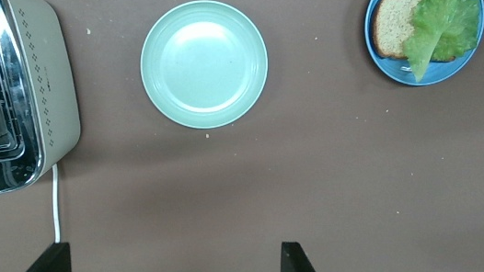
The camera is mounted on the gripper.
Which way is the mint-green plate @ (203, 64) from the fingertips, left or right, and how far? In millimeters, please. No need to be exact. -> 16 mm to the right
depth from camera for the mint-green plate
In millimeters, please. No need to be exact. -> Approximately 572 mm
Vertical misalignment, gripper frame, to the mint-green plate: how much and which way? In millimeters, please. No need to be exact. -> 107 mm up
